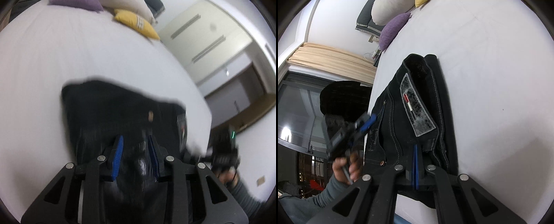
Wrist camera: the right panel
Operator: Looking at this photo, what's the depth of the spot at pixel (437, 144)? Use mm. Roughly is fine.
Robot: 123 millimeters
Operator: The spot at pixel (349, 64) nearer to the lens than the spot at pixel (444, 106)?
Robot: no
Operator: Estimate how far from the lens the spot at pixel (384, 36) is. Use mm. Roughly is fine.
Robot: 653 millimeters
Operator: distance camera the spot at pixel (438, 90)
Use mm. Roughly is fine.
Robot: 147 millimeters
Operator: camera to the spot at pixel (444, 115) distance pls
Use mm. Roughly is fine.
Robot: 133 millimeters
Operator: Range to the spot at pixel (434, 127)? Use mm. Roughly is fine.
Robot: 127 millimeters
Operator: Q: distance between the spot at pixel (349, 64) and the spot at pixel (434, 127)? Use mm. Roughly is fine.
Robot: 1858 millimeters
